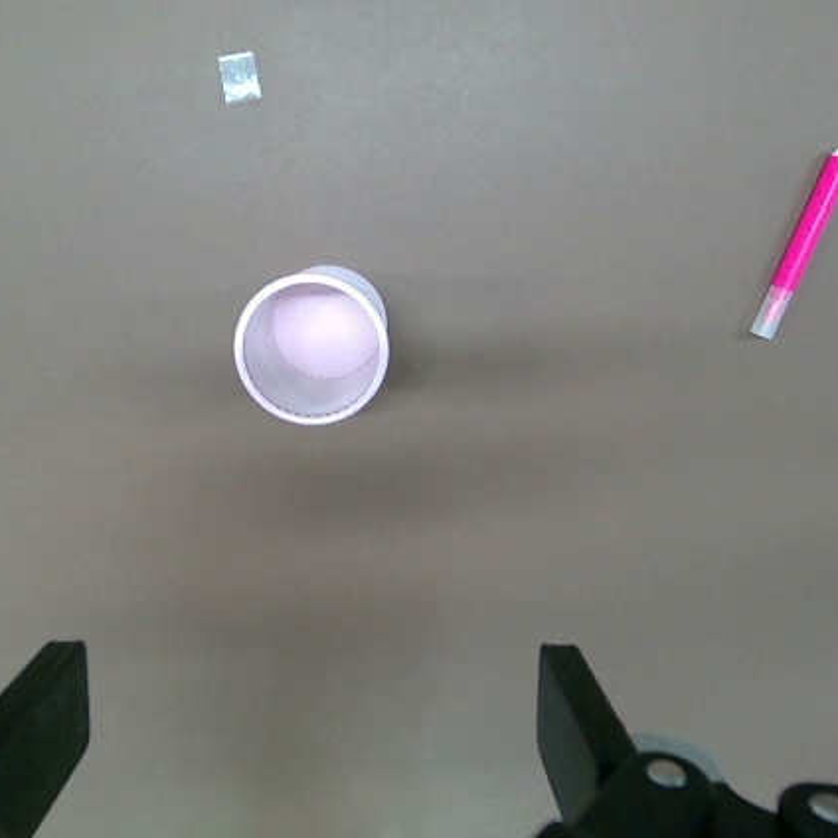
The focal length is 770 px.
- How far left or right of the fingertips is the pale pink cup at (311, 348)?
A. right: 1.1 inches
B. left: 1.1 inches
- B
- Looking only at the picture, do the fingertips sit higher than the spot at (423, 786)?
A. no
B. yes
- B
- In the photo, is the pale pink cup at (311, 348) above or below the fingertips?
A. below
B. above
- B
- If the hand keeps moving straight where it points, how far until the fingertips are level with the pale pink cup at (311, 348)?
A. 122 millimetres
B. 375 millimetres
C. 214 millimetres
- B
